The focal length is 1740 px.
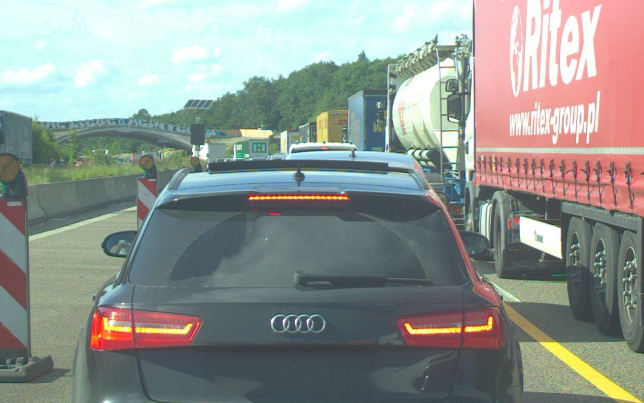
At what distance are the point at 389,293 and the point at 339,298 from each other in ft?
0.62

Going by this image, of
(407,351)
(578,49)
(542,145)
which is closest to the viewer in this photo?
(407,351)

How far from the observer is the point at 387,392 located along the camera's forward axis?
6.41m

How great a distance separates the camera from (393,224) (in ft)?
21.7

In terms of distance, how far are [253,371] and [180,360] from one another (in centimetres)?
29

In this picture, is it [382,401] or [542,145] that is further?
[542,145]

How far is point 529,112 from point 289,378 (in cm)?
1375

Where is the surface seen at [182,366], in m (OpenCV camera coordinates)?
(-0.51, 0.60, 6.42)

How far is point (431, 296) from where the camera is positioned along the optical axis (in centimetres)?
647

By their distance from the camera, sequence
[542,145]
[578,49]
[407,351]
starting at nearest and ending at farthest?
[407,351] < [578,49] < [542,145]

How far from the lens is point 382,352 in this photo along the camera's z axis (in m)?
6.43

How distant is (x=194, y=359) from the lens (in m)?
6.42

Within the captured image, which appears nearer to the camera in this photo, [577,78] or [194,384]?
[194,384]

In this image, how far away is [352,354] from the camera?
21.1ft

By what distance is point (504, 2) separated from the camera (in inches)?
883

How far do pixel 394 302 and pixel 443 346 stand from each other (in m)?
0.26

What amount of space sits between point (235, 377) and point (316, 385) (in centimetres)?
41

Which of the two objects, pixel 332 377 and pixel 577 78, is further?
pixel 577 78

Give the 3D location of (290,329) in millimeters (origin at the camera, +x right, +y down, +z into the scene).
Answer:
(-117, 469, 6457)

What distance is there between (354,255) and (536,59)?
1247cm

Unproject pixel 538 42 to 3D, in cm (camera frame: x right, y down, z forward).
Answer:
(238, -174, 1907)

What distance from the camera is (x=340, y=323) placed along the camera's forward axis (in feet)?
21.3

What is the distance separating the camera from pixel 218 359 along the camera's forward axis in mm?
6495
